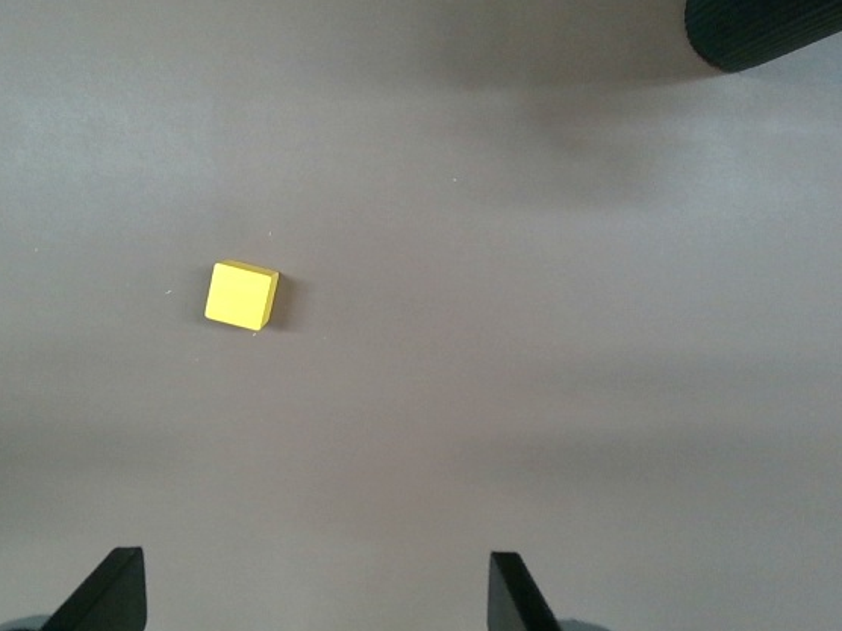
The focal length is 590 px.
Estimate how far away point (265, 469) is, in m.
0.592
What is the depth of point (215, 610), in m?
0.629
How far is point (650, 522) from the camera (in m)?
0.589
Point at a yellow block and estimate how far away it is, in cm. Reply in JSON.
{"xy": [241, 286], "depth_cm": 50.2}
